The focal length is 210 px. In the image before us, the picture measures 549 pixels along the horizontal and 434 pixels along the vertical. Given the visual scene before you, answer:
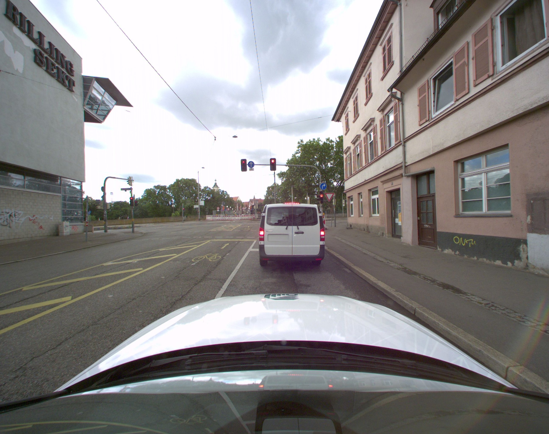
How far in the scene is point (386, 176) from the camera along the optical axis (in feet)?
36.8

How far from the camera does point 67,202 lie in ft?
57.2

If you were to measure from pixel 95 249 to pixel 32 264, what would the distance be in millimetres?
3238

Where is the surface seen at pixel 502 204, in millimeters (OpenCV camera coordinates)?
(6094, -294, 5594)

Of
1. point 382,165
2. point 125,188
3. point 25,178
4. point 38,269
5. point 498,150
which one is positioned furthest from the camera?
point 125,188

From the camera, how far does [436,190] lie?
7.58 m

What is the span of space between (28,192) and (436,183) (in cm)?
2393

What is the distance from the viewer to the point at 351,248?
27.9 ft

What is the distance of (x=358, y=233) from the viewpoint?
44.8 feet

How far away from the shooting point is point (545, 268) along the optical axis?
14.8 ft

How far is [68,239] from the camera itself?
14110 millimetres

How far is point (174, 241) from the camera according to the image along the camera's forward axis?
1194 cm

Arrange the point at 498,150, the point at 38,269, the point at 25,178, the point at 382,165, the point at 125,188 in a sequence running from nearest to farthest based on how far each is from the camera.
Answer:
the point at 498,150 → the point at 38,269 → the point at 382,165 → the point at 25,178 → the point at 125,188

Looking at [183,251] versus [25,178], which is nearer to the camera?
[183,251]

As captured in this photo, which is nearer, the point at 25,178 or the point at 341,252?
the point at 341,252

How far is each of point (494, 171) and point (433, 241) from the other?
10.8 ft

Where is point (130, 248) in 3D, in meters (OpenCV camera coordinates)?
(-7.28, 1.56, 10.10)

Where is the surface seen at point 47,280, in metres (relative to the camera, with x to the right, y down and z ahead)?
(-5.77, 1.58, 5.13)

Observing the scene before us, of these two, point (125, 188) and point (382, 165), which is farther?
point (125, 188)

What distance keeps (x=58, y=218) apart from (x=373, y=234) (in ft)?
78.8

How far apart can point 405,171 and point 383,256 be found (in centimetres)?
446

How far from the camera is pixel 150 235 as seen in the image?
16896 millimetres

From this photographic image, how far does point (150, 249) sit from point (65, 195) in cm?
1477
